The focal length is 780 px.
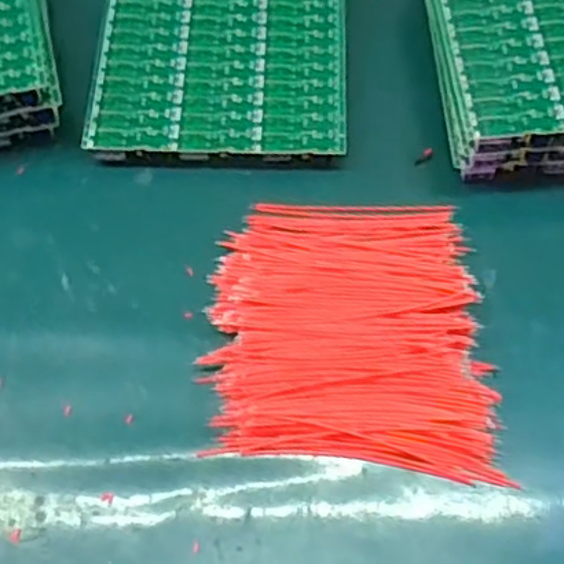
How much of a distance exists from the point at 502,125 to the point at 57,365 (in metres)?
0.222

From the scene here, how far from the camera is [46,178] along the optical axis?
38.5cm

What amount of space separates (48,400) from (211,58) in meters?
0.190

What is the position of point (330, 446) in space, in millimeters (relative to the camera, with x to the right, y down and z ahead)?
(20, 67, 316)

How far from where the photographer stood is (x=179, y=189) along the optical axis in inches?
15.01

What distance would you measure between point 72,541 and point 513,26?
0.996ft

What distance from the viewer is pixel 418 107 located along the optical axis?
15.71 inches

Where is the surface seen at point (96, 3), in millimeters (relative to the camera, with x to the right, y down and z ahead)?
(-99, -149, 426)

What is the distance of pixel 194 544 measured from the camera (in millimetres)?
304

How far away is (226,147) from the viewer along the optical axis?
379 mm

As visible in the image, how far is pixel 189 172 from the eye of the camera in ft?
1.266

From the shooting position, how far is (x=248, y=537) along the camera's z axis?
0.305 metres

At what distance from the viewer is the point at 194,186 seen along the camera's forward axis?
1.251 feet

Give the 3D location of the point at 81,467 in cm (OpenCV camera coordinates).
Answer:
(-8.2, 7.6, 31.9)

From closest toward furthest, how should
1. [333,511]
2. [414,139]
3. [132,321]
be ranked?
[333,511], [132,321], [414,139]

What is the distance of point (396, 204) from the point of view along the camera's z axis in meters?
0.378

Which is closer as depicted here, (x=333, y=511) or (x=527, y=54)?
(x=333, y=511)

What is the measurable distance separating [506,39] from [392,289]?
13.5 centimetres

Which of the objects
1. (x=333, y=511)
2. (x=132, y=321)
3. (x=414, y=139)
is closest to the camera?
(x=333, y=511)

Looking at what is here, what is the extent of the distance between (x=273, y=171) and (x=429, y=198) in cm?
7.8

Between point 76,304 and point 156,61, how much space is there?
0.443 feet

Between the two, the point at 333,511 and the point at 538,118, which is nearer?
the point at 333,511

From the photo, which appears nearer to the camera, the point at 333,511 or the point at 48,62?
the point at 333,511
